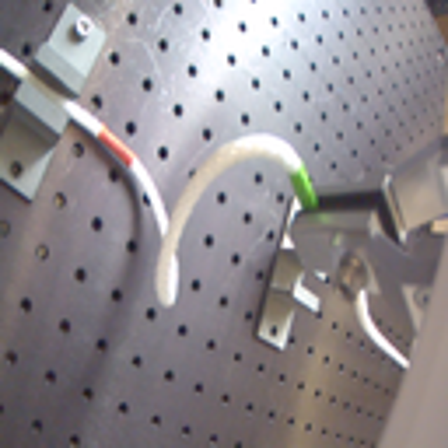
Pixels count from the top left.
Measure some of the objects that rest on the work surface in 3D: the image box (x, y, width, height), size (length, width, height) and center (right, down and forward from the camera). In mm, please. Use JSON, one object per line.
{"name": "metal bracket", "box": [259, 248, 59, 102], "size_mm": [57, 33, 29], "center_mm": [51, 45, 275]}

